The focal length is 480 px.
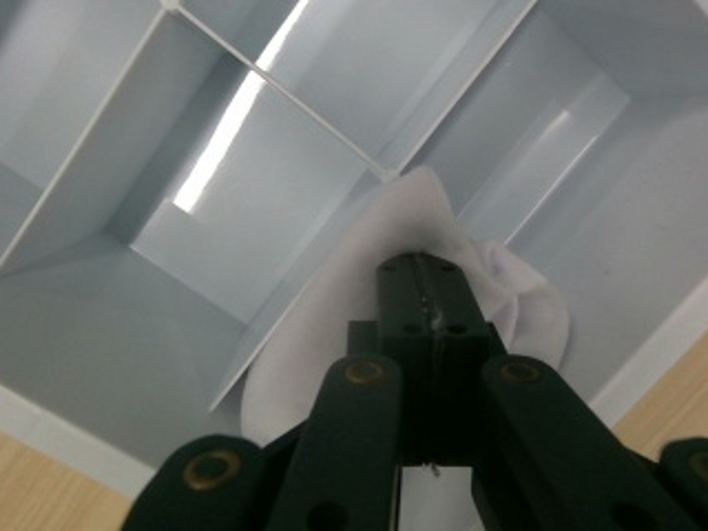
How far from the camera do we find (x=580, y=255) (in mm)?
132

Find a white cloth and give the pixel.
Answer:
(328,326)

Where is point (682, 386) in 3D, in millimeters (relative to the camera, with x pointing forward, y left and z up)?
(193, -136, -50)

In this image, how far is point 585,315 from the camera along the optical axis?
112 mm

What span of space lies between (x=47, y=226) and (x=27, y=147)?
0.053 meters

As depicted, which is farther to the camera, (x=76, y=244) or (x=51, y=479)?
(x=51, y=479)

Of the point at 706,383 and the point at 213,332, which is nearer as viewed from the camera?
the point at 213,332

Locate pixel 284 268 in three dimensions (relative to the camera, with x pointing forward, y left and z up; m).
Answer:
(0.168, 0.024, -0.001)

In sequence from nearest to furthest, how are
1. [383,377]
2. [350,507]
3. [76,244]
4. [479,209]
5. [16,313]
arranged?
1. [350,507]
2. [383,377]
3. [16,313]
4. [76,244]
5. [479,209]

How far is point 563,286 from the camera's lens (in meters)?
0.129

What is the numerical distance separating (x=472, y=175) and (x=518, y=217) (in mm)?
23

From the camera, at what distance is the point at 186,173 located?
15.9 centimetres

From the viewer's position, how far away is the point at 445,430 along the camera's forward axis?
7.9cm

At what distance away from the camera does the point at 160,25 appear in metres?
0.099

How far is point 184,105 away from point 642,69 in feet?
0.457

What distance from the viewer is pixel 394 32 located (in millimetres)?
150

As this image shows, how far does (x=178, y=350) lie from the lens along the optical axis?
0.135 metres
